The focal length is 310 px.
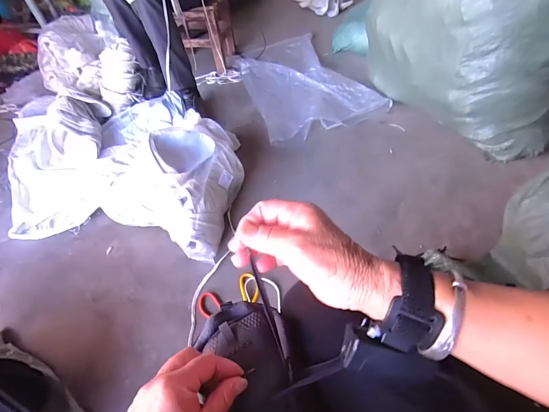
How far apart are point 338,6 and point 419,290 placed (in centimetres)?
228.6

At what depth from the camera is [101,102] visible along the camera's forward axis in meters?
1.425

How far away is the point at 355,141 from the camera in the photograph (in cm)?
118.7

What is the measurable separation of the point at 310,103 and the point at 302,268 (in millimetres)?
1270

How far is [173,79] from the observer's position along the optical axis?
127.2 cm

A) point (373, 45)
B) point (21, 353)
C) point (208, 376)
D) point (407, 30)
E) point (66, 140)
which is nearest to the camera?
point (208, 376)

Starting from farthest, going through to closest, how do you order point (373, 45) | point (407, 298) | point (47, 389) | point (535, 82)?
point (373, 45)
point (535, 82)
point (47, 389)
point (407, 298)

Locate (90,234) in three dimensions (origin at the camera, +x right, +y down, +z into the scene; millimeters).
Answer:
(-603, 93, 1037)

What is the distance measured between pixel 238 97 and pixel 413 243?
3.463 ft

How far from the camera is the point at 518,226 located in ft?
2.535

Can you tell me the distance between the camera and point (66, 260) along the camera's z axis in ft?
3.159

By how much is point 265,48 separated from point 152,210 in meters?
1.190

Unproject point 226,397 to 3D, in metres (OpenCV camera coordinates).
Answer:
(-0.043, 0.173, 0.282)

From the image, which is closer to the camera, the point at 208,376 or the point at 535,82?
the point at 208,376

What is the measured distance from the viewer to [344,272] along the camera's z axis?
0.730 feet

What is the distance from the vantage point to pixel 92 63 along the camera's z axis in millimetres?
1591

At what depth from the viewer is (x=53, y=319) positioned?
87.5 cm

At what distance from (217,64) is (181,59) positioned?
35.2cm

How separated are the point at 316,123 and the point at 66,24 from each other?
4.828 feet

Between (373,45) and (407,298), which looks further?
(373,45)

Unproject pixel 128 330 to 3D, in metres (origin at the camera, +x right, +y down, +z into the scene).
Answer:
(-0.383, 0.328, 0.830)

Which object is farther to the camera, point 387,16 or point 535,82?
point 387,16

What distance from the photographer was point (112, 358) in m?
0.790
